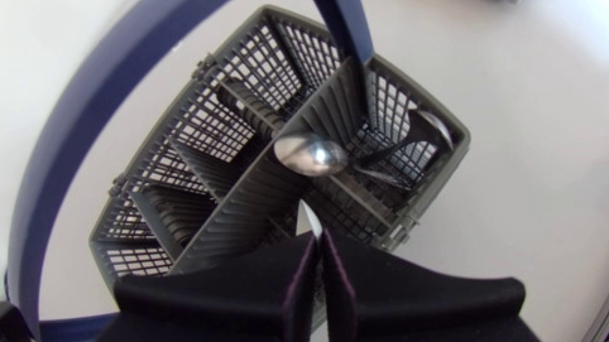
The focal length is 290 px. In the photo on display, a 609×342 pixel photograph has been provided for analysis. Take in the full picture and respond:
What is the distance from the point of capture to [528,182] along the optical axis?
0.661 ft

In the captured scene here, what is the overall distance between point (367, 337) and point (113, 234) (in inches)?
8.65

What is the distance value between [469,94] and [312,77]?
0.15 m

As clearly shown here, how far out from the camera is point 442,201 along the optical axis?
22.2cm

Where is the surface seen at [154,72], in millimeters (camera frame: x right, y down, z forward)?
(-211, -135, 345)

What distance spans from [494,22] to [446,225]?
22.9 cm

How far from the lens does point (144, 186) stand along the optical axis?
0.609 ft

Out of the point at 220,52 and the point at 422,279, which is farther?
the point at 220,52

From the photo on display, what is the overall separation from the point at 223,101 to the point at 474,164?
0.693ft

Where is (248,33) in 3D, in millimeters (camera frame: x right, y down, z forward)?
(-38, -90, 170)

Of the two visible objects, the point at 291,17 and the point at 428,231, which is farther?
the point at 428,231

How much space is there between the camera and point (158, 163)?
0.18 m

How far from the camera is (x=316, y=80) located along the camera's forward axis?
0.702 feet

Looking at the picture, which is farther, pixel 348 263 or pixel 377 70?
pixel 377 70

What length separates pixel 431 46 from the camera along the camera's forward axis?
248mm

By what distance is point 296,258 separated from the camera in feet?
0.24

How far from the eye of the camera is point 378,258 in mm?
69
